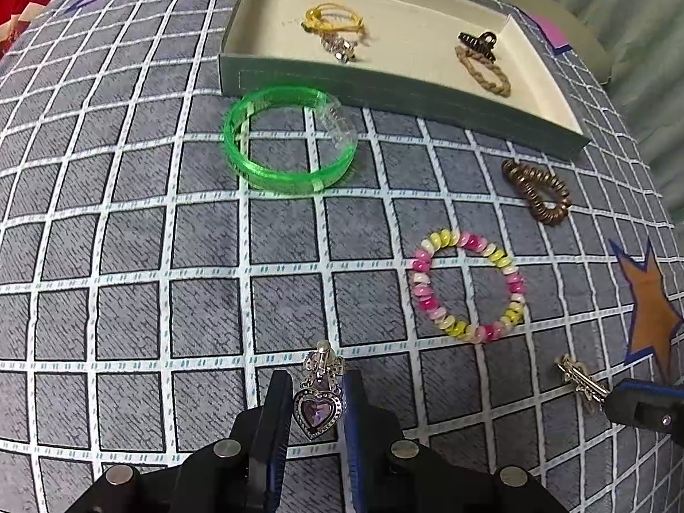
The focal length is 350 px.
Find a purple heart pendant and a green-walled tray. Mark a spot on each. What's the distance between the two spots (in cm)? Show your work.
Purple heart pendant: at (317, 409), depth ≈ 12.5 cm
Green-walled tray: at (372, 84), depth ≈ 19.0 cm
Difference across the image ≈ 17.4 cm
Depth difference = 19.0 − 12.5 = 6.5 cm
Total distance = √(difference across the image² + depth difference²) = √(17.4² + 6.5²) = 18.6 cm
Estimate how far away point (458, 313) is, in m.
0.178
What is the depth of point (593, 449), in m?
0.166
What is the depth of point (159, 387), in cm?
14.4
